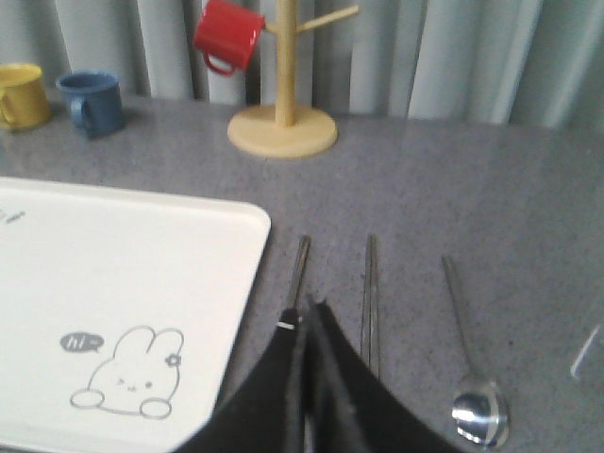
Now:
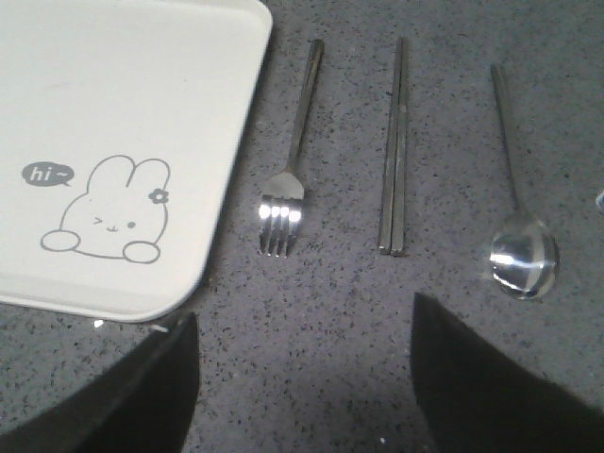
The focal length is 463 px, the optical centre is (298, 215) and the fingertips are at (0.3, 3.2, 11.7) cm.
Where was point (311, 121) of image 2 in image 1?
[300, 297]
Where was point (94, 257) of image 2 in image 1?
[115, 412]
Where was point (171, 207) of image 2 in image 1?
[183, 369]
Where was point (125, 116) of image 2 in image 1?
[149, 294]
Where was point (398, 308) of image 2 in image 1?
out of view
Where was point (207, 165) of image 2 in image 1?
[214, 334]
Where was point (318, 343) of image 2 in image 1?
out of view
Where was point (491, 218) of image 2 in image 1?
[451, 379]
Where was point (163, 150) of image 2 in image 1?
[179, 322]
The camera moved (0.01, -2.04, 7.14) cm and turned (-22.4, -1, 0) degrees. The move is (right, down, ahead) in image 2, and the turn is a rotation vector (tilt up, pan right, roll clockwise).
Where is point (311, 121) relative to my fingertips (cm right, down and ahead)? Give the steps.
Match in image 1: (300, 297)
Lens distortion: small
Corrected for the turn = (300, 297) rotated by (22.4, 1, 0) degrees = (308, 114)
Shift in y = 114 - 121 = -7 px, too small to triangulate
Depth by eye ≈ 31.7 cm
Right of the camera = (x - centre x) · depth / focal length = (311 - 298) · 31.7 / 463 = 0.9 cm
Down from the camera = (y - centre y) · depth / focal length = (121 - 215) · 31.7 / 463 = -6.4 cm
Offset = (right, down, depth) - fingertips = (0.9, -6.4, 31.7) - (0.3, 3.2, 11.7) = (0.6, -9.6, 20.0) cm
Is that point where the fingertips would close? no
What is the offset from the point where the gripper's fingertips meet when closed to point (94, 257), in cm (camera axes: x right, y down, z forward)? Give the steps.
Match in image 1: (115, 412)
Lens distortion: small
Corrected for the turn = (115, 412) rotated by (22.4, 1, 0) degrees = (138, 220)
Shift in x = 138 - 94 = 44 px
Pixels from centre = 138 - 298 = -160 px
Depth = (focal length · move right - pixels from centre · move ahead) / shift = (463 · 0.01 - (-160) · 7.14) / 44 = (4.63 - (-1142.4)) / 44 = 1147.03 / 44 = 26.1 cm
Right of the camera = (x - centre x) · depth / focal length = (94 - 298) · 26.1 / 463 = -11.5 cm
Down from the camera = (y - centre y) · depth / focal length = (257 - 215) · 26.1 / 463 = 2.4 cm
Offset = (right, down, depth) - fingertips = (-11.5, 2.4, 26.1) - (0.3, 3.2, 11.7) = (-11.8, -0.8, 14.4) cm
Is that point where the fingertips would close? no
